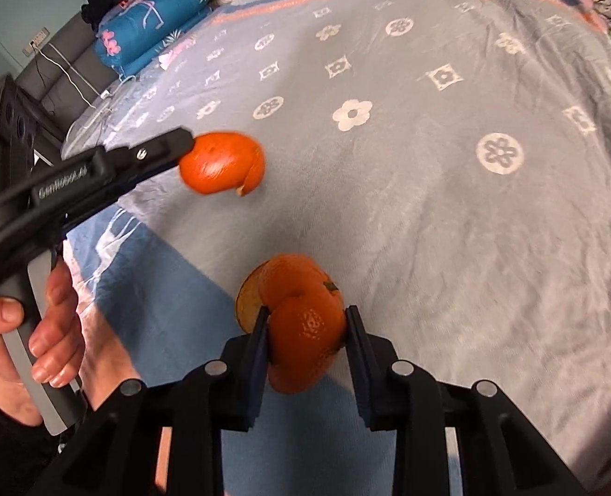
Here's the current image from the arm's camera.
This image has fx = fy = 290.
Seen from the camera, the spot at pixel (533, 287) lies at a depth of 14.4 cm.
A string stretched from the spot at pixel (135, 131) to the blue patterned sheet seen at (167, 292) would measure 52.2 cm.
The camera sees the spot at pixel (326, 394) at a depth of 17.3 cm.
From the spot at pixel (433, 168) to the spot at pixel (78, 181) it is 24.9 cm.
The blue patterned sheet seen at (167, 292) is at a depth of 27.2 cm.
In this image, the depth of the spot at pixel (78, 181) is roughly 10.5 cm.
